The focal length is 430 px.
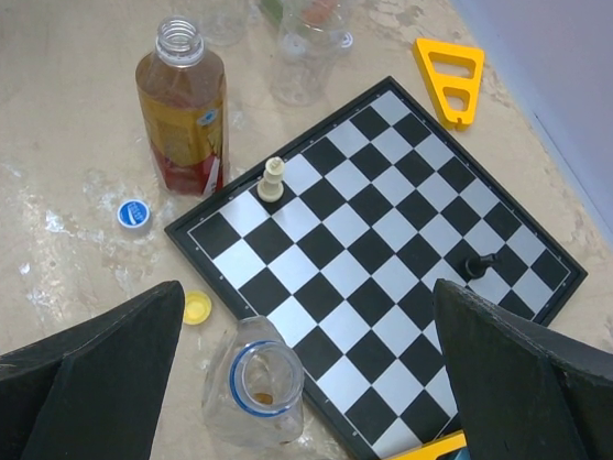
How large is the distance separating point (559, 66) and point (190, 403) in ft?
1.848

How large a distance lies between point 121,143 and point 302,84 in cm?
19.7

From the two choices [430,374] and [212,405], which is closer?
[212,405]

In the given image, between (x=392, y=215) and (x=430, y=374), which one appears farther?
(x=392, y=215)

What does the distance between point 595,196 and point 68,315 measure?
0.602 m

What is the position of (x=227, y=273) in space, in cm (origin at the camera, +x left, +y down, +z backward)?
(7.2, 3.9, -39.3)

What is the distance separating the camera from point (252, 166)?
1.510 ft

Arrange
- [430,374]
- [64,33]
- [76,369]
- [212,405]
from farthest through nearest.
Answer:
1. [64,33]
2. [430,374]
3. [212,405]
4. [76,369]

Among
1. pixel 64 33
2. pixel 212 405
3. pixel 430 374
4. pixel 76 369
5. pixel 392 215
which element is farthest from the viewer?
pixel 64 33

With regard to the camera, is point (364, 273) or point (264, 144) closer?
point (364, 273)

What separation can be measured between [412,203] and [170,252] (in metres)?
0.249

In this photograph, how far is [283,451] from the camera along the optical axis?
0.366m

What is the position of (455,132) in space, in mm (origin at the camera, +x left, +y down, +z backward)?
(-180, -118, -525)

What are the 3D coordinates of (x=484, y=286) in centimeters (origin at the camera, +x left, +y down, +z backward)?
(-18.0, 5.7, -43.4)

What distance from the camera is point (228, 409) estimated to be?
185mm

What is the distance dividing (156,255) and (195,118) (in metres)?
0.151

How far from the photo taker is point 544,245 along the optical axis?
46.6cm

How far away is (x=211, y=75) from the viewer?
30.8 centimetres

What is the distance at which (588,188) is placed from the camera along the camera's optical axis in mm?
538

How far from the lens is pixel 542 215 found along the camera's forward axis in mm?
507

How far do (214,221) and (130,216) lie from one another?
77mm

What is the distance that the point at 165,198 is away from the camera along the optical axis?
430 mm

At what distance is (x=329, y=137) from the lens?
46.6 cm
